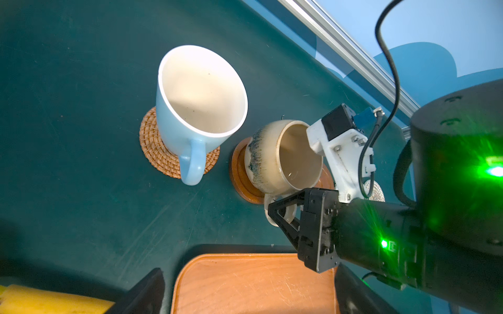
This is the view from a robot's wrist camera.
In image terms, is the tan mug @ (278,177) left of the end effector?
No.
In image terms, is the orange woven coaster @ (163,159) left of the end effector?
Yes.
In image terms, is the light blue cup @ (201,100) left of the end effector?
Yes.
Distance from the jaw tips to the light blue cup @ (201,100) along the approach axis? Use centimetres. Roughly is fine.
17 cm.
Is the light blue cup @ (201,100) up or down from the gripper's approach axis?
Up.
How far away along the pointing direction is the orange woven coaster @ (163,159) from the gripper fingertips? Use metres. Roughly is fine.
0.15 m.
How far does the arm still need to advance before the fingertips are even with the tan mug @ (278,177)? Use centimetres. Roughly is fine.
12 cm.
